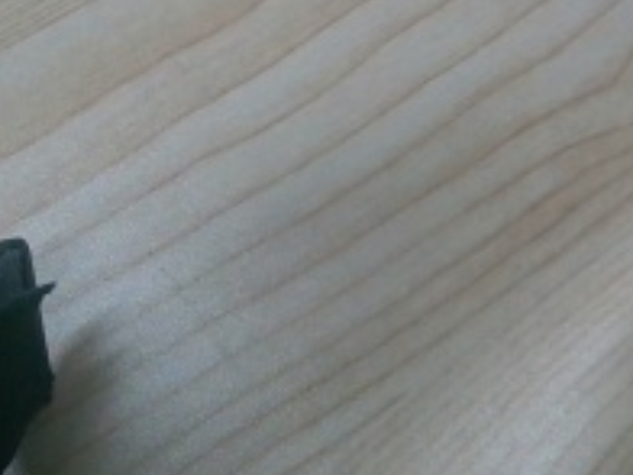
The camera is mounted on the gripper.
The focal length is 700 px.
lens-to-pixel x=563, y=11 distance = 5 inches
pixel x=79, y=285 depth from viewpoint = 4 inches
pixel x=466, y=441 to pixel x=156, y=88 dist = 3 inches
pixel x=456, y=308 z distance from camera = 4 inches
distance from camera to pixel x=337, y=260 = 4 inches
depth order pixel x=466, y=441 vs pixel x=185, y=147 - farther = Pixel x=185, y=147
